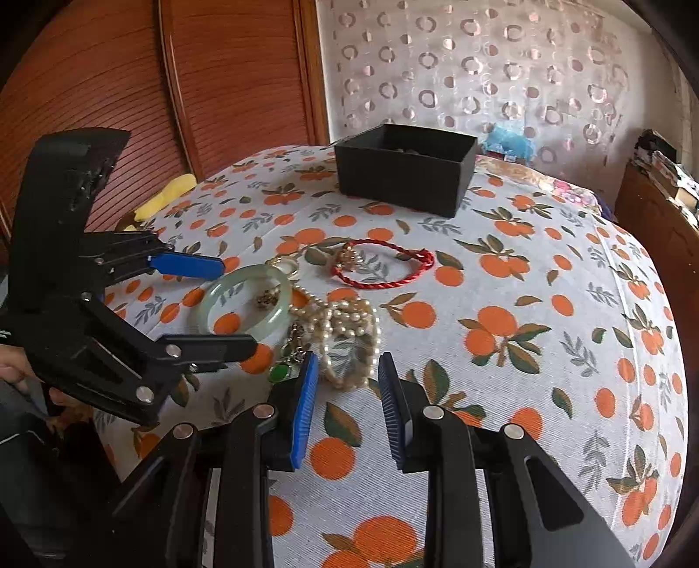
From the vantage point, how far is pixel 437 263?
0.19 meters

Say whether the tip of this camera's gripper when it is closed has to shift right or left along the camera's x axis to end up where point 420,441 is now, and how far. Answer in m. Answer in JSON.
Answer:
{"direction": "right", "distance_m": 0.020}

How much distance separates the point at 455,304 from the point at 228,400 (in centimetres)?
14.9

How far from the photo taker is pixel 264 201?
290 millimetres

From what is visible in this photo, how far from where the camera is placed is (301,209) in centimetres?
26.5

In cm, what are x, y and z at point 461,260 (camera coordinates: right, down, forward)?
(8.6, -2.6, 19.2)

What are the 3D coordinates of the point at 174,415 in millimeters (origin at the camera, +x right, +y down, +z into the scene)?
(-103, 71, 124)

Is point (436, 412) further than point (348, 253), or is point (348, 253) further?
point (348, 253)

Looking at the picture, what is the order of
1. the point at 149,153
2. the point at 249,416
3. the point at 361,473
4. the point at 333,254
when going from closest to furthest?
the point at 249,416, the point at 361,473, the point at 333,254, the point at 149,153

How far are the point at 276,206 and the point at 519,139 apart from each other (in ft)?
6.48

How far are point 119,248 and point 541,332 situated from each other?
28.5cm

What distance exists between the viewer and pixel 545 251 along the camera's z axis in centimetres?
19.4

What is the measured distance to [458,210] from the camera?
24.2cm

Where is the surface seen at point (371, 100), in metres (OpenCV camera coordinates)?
(0.186, -1.576, 1.763)

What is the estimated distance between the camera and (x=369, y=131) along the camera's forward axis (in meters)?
0.28

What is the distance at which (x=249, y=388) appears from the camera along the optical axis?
0.448 ft

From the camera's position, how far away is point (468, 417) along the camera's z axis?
114 millimetres

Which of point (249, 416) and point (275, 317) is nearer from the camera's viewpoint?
point (249, 416)

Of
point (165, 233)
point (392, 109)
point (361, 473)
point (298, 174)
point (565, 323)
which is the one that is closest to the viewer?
point (361, 473)

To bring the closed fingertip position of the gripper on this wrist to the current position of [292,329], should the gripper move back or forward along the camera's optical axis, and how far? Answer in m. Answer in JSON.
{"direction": "forward", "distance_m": 0.033}

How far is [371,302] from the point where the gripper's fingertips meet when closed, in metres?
0.06

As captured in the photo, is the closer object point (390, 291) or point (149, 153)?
point (390, 291)

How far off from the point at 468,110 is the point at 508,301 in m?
2.03

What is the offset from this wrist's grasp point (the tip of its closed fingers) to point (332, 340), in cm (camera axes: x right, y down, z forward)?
(-1.0, -1.0, 2.6)

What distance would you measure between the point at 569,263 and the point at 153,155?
105.7 cm

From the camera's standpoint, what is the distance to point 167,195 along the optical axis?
54.0 centimetres

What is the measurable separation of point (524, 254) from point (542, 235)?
0.168ft
